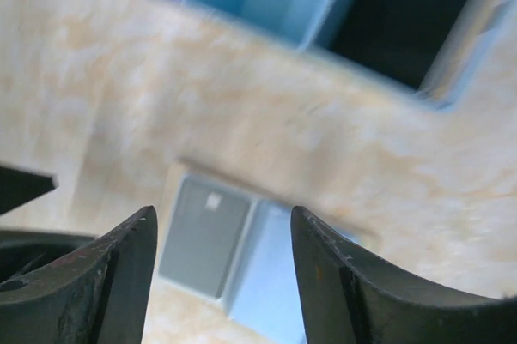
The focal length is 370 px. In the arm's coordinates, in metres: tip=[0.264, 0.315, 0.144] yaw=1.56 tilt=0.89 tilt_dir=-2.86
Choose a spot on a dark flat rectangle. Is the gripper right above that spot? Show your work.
Dark flat rectangle: pixel (402, 31)
Spot straight below the gripper: (287, 185)
Error right in the image ≈ 0.073 m
Error up in the image ≈ 0.096 m
Image right, in the arm's axes = (cos(yaw), sin(yaw)) = (cos(1.56), sin(1.56)) = (0.011, 1.000)
Image up, in the arm's axes = (-sin(yaw), cos(yaw)) = (-1.000, 0.011)
Move = error right × image right + error up × image up = 0.073 × (0.011, 1.000) + 0.096 × (-1.000, 0.011) = (-0.095, 0.074) m
New position = tip + move = (0.264, 0.315) + (-0.095, 0.074) = (0.169, 0.389) m
Distance to move = √((-0.095)² + 0.074²) = 0.120 m
Lined up (within 0.02 m)? 0.120 ≥ 0.02, so no
